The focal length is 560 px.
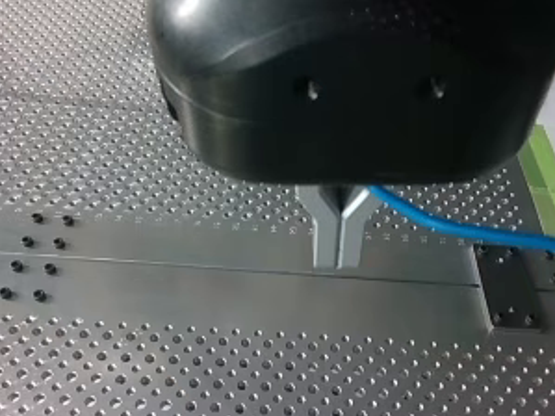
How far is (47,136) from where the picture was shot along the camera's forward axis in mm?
660

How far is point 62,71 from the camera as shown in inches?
29.26

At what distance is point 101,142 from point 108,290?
8.19 inches

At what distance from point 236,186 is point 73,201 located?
0.560 feet

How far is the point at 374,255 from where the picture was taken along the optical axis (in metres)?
0.574

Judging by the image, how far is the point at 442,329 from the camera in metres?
0.520

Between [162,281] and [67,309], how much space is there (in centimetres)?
8.5

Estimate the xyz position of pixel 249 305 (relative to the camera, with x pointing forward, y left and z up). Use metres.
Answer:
(0.524, 0.026, -0.091)

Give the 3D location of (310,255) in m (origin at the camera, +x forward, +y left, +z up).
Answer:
(0.569, -0.034, -0.048)

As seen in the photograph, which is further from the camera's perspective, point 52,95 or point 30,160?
point 52,95

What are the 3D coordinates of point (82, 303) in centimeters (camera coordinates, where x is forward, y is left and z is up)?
(51.5, 17.6, -8.7)

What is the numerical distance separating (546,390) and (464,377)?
0.072 metres

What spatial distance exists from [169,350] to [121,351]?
0.133 ft

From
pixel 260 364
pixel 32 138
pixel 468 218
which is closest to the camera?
pixel 260 364

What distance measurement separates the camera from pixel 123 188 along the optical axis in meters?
0.614

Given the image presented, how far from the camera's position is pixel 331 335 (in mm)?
508

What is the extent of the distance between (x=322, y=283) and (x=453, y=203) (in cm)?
19.3

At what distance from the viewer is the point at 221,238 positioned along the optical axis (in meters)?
0.575

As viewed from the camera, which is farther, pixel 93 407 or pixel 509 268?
pixel 509 268

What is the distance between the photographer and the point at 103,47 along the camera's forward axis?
78.5 centimetres

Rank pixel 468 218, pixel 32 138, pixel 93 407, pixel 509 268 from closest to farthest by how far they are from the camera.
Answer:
pixel 93 407 < pixel 509 268 < pixel 468 218 < pixel 32 138

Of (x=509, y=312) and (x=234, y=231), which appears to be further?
(x=234, y=231)

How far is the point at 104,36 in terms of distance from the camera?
804 mm
